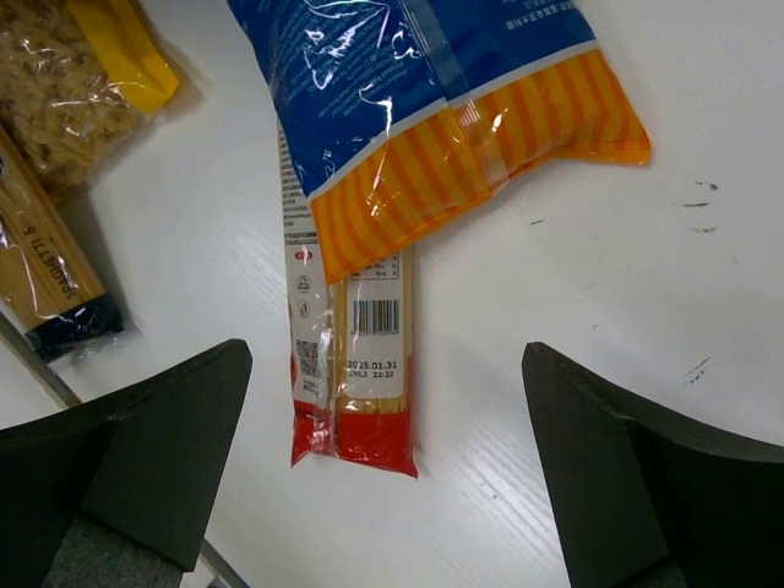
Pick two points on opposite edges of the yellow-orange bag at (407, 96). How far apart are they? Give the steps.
Real size ≈ 16.0 cm
Edge pixels: (288, 139), (590, 32)
Apparent size = √((590 - 288)² + (139 - 32)²) = 320 px
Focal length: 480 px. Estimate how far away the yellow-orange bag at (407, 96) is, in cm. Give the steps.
Distance = focal length × real size / apparent size = 480 × 16.0 / 320 = 24.0 cm
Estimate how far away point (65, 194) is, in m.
0.368
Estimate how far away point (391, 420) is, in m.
0.283
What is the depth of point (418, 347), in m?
0.300
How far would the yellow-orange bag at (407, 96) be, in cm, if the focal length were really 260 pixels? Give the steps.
Distance = focal length × real size / apparent size = 260 × 16.0 / 320 = 13.0 cm
